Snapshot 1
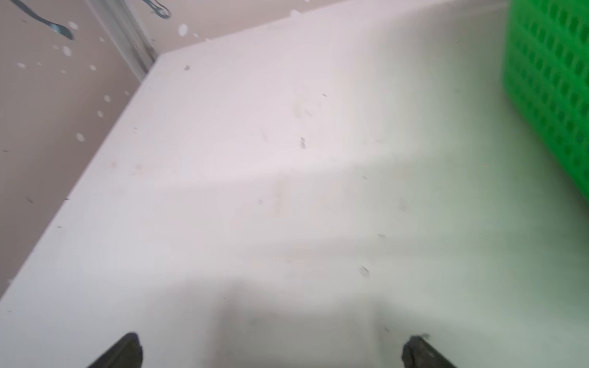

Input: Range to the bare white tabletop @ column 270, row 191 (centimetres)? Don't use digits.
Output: nineteen centimetres
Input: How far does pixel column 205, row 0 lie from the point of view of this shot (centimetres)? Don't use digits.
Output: forty-one centimetres
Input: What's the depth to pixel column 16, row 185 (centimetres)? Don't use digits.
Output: twenty-seven centimetres
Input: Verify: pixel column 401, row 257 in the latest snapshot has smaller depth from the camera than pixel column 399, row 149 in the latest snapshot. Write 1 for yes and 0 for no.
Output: 1
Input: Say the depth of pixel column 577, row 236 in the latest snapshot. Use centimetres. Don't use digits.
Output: thirteen centimetres
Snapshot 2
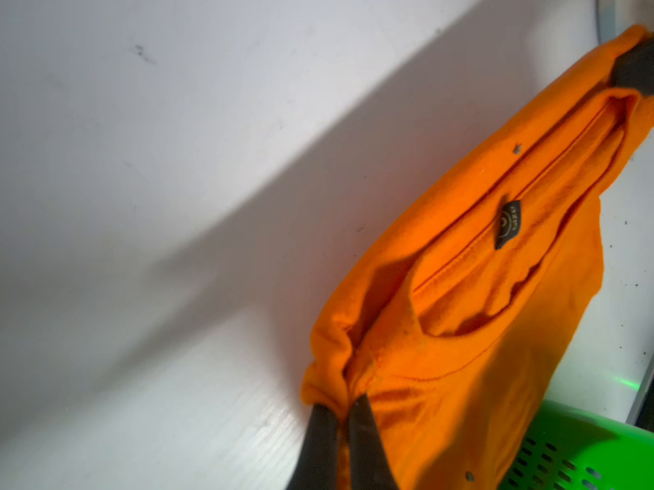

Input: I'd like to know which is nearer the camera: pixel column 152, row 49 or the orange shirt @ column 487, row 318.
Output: pixel column 152, row 49
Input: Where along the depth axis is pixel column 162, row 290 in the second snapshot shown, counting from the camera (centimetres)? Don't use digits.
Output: ten centimetres
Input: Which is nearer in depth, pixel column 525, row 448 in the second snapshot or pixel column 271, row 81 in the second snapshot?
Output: pixel column 271, row 81 in the second snapshot
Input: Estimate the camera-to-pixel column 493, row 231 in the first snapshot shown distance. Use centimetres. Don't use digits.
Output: fourteen centimetres
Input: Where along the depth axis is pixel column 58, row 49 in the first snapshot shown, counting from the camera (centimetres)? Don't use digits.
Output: thirty-three centimetres
